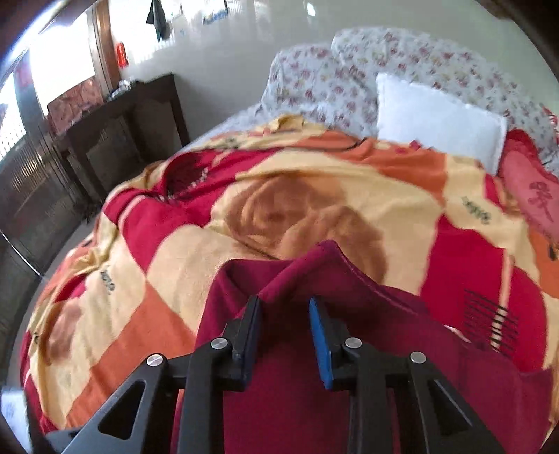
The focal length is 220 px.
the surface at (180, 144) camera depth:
149.9 centimeters
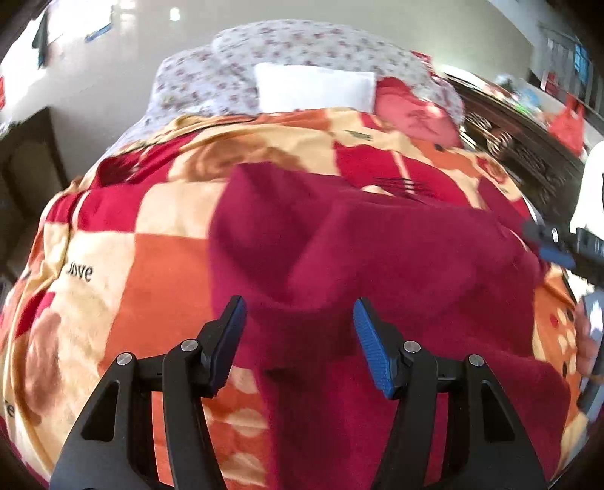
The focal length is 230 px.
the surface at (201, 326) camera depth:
17.6 centimeters
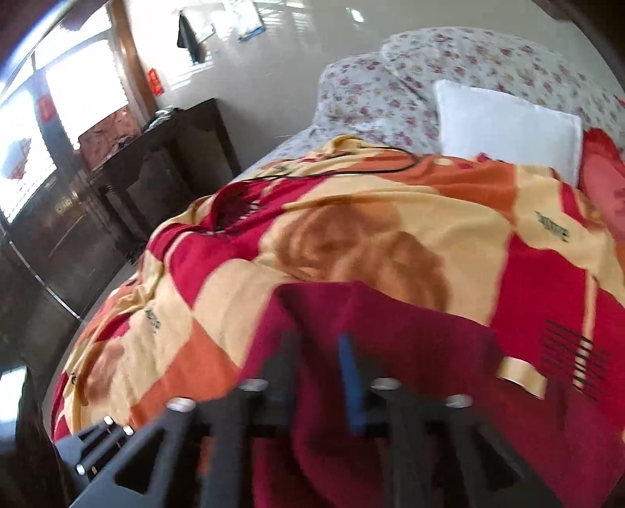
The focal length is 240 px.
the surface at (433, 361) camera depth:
13.0 centimeters
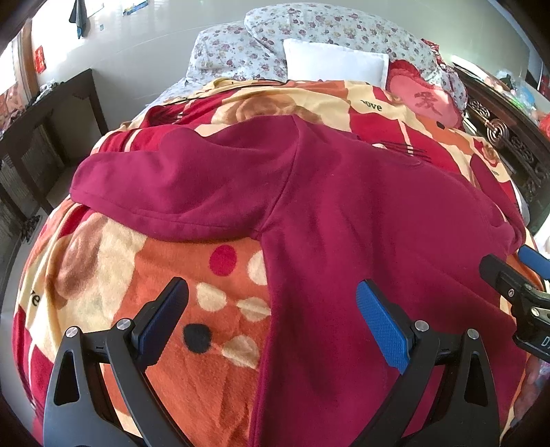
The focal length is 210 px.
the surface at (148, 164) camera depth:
23.9 centimeters
